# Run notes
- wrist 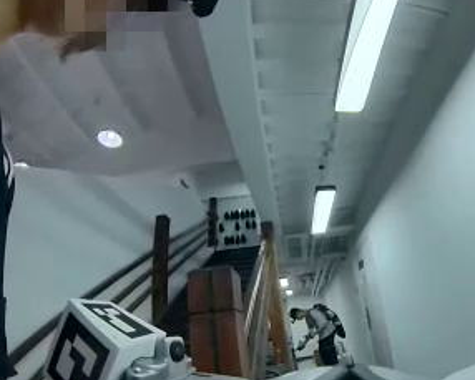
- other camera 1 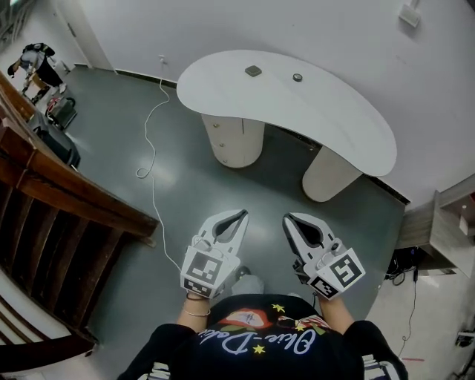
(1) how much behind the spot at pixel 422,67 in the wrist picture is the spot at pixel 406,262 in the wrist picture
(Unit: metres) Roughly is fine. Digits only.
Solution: 0.4
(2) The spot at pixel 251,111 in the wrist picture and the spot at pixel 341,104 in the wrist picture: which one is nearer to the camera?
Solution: spot at pixel 341,104 in the wrist picture
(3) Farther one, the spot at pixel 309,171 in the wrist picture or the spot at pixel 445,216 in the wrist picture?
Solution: spot at pixel 309,171 in the wrist picture
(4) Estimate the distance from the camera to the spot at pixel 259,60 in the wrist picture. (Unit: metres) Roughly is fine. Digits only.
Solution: 1.6
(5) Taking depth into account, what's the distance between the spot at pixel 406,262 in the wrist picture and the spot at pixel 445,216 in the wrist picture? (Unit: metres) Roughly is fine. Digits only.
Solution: 0.8
